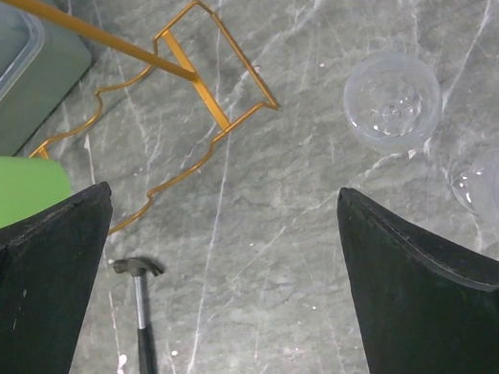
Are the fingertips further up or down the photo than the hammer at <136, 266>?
up
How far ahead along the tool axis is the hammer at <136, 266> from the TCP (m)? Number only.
0.136
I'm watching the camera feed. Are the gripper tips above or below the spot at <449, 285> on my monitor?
above
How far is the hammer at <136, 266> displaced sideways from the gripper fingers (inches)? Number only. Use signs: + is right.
-4.9
